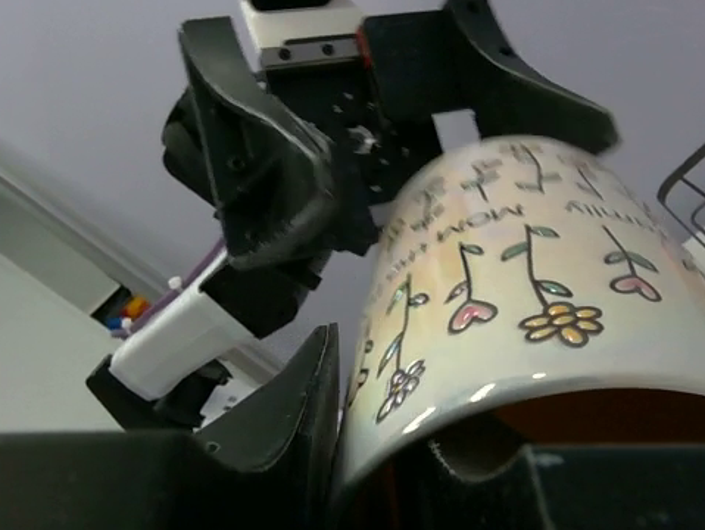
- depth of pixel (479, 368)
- About 83 millimeters.
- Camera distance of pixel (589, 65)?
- About 577 millimeters.
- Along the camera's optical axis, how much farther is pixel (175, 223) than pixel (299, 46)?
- About 518 millimeters.
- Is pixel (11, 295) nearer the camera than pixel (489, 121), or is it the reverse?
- Pixel (489, 121).
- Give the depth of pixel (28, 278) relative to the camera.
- About 3331 millimeters.
